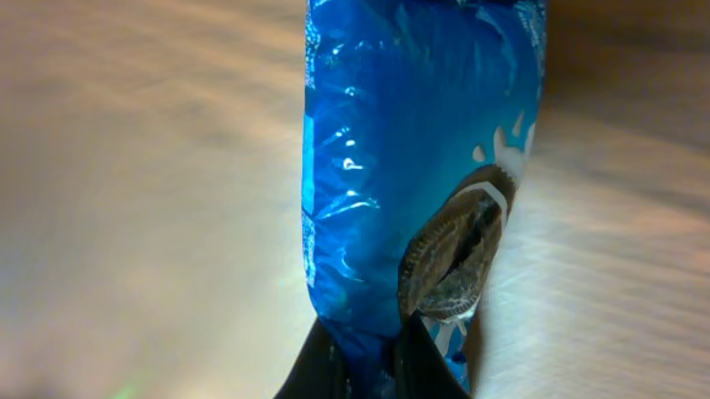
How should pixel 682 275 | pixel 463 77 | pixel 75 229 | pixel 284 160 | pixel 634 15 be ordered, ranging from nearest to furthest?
1. pixel 463 77
2. pixel 634 15
3. pixel 682 275
4. pixel 284 160
5. pixel 75 229

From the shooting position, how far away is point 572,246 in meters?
0.114

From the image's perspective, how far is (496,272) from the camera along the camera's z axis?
12.8 centimetres

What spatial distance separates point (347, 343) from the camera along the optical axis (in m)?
0.070

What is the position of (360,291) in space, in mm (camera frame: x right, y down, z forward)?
(1, 15, 65)

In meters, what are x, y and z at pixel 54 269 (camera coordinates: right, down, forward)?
(-0.191, 0.045, 0.252)

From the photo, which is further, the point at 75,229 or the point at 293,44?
the point at 75,229

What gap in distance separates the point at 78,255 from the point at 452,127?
246mm

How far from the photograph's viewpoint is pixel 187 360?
0.237 metres

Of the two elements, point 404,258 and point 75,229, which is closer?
point 404,258

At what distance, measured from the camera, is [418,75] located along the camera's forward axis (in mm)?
57

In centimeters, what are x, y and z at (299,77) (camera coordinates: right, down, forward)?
(-1.7, -3.8, 12.3)

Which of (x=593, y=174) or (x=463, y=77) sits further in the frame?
(x=593, y=174)

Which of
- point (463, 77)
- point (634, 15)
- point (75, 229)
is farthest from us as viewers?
point (75, 229)

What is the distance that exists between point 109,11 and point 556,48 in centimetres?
14.8

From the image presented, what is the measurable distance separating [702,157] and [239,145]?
0.445 feet

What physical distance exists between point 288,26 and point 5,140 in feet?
0.611

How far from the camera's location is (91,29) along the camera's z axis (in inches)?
5.82

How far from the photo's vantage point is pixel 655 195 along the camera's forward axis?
0.327 feet

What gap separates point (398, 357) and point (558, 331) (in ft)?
0.282

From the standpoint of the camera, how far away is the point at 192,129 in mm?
151

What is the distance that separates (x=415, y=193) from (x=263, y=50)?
0.279 ft

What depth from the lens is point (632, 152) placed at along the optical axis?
97mm
